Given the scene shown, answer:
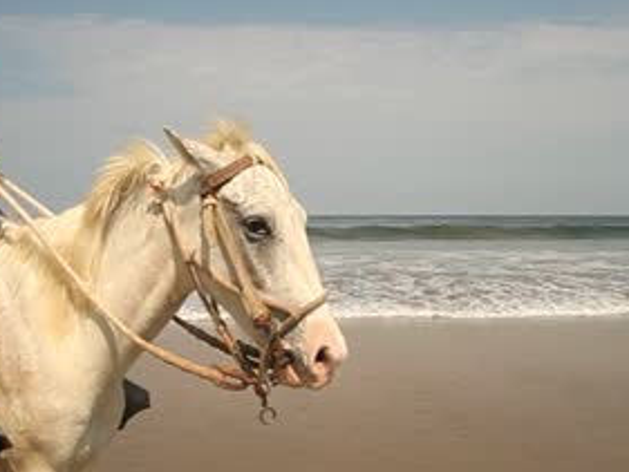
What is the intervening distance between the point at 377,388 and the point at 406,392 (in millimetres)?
323

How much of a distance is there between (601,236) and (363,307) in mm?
33485

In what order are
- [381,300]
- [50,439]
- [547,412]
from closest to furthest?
[50,439], [547,412], [381,300]

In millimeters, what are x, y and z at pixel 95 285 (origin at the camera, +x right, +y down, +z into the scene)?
(-766, 184, 2578)

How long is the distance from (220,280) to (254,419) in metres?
4.47

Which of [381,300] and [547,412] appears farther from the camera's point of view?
[381,300]

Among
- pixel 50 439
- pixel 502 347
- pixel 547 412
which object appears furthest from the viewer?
pixel 502 347

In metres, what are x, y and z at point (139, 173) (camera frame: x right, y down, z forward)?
(-0.60, -0.20, 2.57)

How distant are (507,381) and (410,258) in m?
14.9

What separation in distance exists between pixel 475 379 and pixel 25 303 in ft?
19.2

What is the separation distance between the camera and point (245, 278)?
228 cm

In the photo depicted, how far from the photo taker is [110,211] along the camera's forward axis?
103 inches

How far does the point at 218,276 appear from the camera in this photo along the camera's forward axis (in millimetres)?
2333

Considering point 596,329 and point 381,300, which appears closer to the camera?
point 596,329

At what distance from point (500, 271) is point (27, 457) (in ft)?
54.0

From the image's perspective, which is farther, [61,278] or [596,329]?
[596,329]

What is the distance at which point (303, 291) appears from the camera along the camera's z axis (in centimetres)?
221

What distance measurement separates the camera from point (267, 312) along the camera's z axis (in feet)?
7.38

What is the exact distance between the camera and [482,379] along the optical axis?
7.63 m

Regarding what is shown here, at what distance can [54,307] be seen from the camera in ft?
8.47

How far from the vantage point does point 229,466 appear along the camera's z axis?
5.39 m

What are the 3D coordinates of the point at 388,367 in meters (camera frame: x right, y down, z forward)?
(0.82, 1.50, 8.14)

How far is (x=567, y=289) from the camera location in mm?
14608
